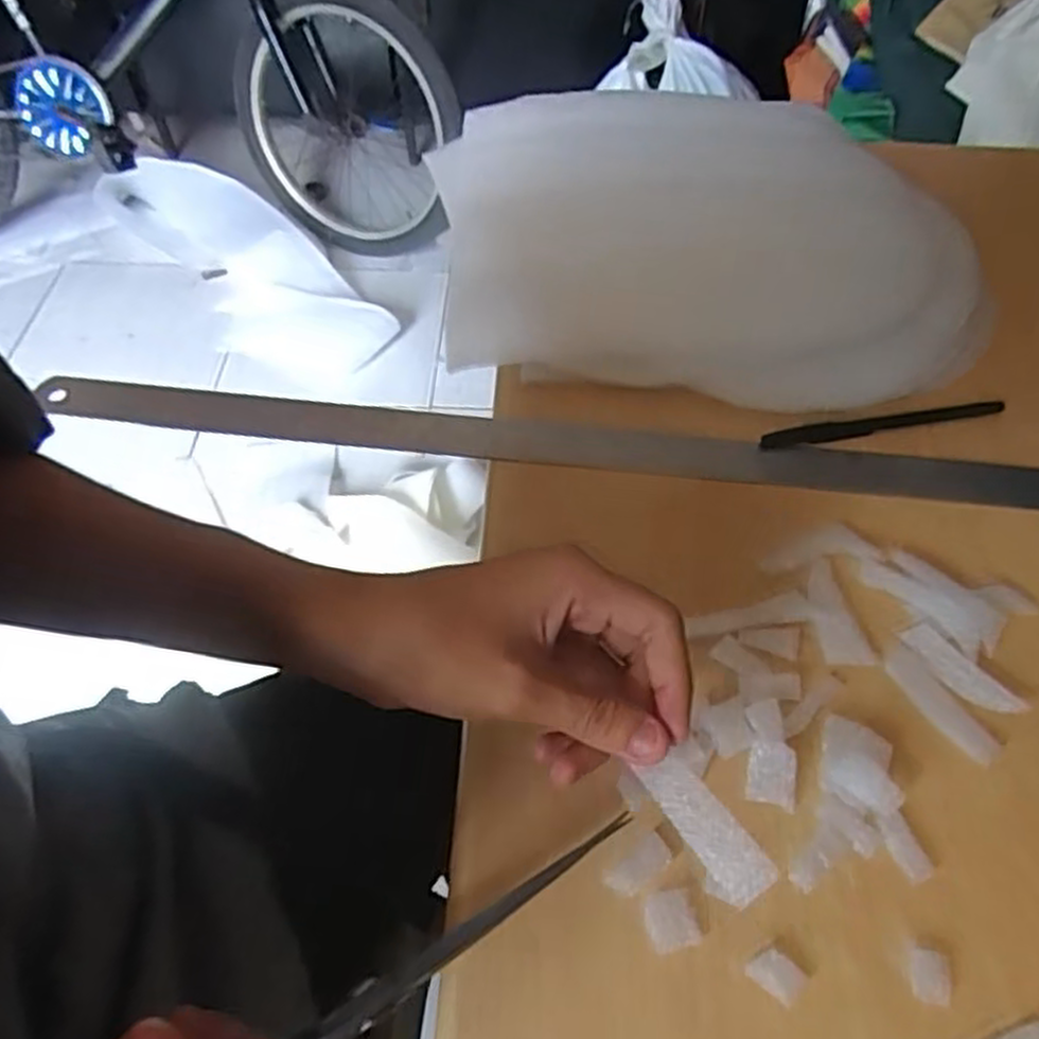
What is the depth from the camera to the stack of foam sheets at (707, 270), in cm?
52.5
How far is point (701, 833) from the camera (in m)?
0.263
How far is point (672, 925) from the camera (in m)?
0.299
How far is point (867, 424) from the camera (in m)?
0.454
